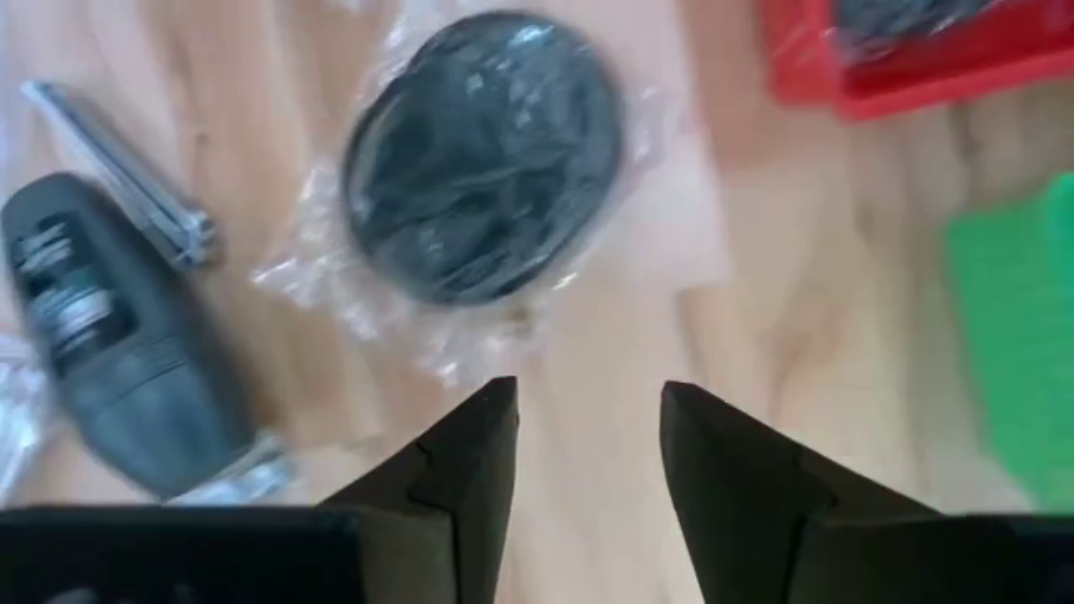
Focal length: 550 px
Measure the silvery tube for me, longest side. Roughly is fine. approx. 8 centimetres
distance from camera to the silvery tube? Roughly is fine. approx. 18 centimetres
